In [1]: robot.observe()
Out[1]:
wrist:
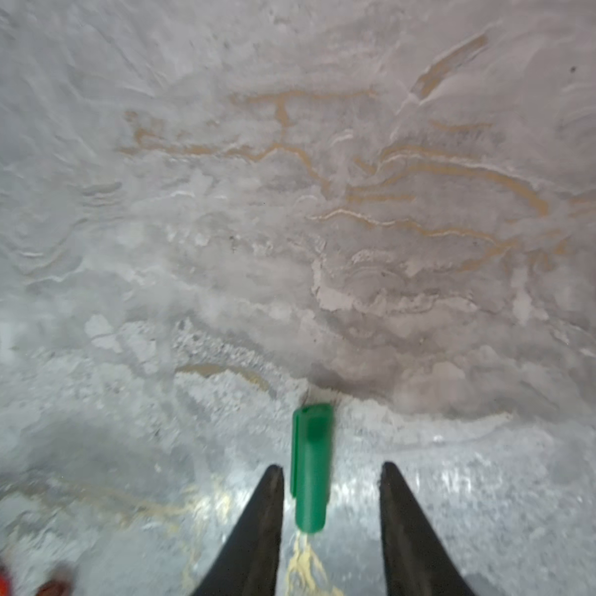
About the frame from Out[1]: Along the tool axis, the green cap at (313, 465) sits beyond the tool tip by 14 millimetres.
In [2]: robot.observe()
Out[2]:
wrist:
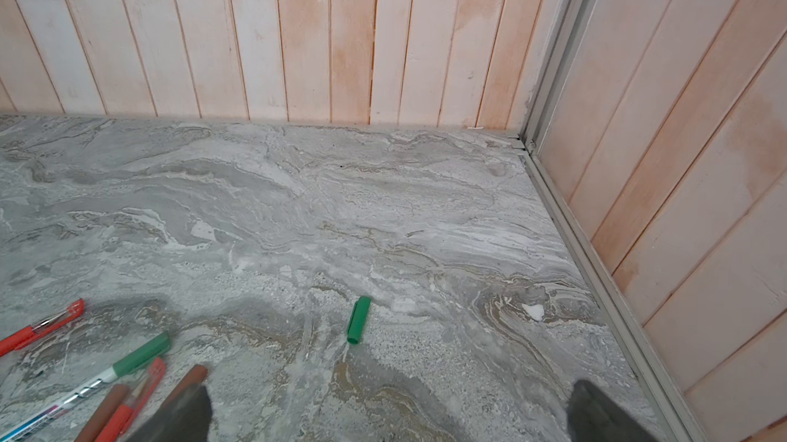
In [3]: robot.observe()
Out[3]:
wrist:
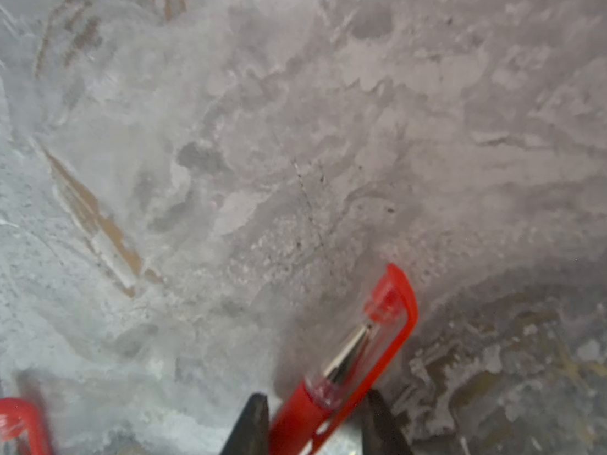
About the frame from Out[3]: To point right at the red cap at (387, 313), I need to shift 17 millimetres right and 24 millimetres up.
